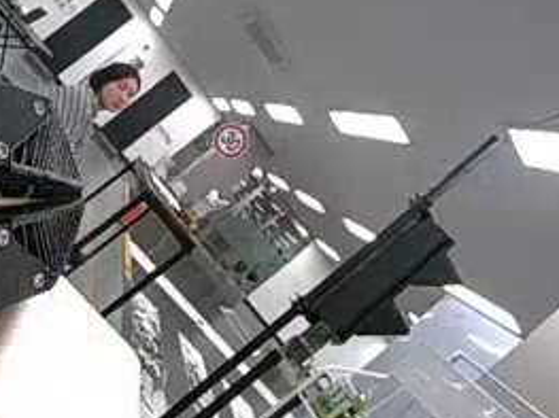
What's the as-the-crow-flies distance from point (543, 355) to point (555, 187)?
A. 1.62 metres B. 0.85 metres
Answer:
A.
How far does the camera sit from point (543, 355)?
A. 1.29 metres B. 2.22 metres
Answer:
B.
Point (483, 54) or point (122, 68), farther from camera?
A. point (483, 54) B. point (122, 68)
Answer:
A.
Point (377, 51): how much farther than point (105, 79)?
A. 1.07 metres B. 1.77 metres C. 4.89 metres D. 2.94 metres
Answer:
B.
What's the distance from my viewpoint to point (377, 213)?
A. 12.13 metres B. 6.53 metres
Answer:
B.
